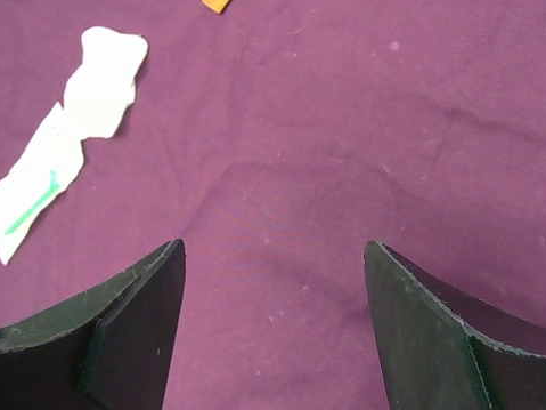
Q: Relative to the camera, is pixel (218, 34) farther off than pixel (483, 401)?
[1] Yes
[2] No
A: [1]
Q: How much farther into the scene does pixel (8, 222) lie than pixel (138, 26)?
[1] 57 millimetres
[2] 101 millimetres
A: [1]
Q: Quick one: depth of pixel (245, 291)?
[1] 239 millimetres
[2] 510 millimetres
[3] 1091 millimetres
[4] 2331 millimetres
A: [1]
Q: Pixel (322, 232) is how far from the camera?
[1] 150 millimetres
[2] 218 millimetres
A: [2]
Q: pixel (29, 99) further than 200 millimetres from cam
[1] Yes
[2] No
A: [1]
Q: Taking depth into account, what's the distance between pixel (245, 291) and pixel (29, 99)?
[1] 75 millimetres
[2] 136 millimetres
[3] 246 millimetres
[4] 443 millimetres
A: [3]
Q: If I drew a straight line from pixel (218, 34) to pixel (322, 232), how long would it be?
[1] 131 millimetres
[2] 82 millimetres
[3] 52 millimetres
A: [1]
